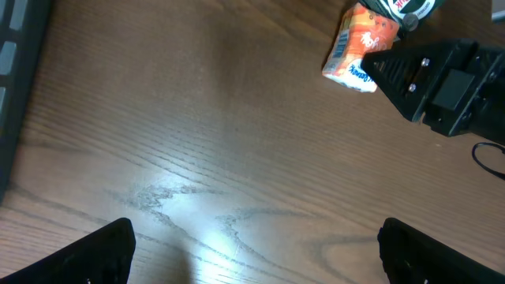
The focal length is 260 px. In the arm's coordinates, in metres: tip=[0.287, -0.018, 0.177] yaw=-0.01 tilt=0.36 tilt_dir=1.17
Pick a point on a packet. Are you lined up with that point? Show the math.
Packet: pixel (367, 32)
Spot straight below the gripper: (228, 153)
Offset right in the image ≈ 0.134 m
Offset up in the image ≈ 0.123 m
Image right, in the arm's axes = (cos(yaw), sin(yaw)) = (cos(-0.01), sin(-0.01)) = (1.000, -0.010)
Image up, in the arm's axes = (-sin(yaw), cos(yaw)) = (0.010, 1.000)
Move = offset right × image right + offset up × image up = 0.134 × (1.000, -0.010) + 0.123 × (0.010, 1.000) = (0.135, 0.122) m
New position = tip + move = (0.287, -0.018) + (0.135, 0.122) = (0.422, 0.104) m
Length of the move = √(0.135² + 0.122²) = 0.182 m
Lined up (within 0.02 m)? 0.182 ≥ 0.02, so no
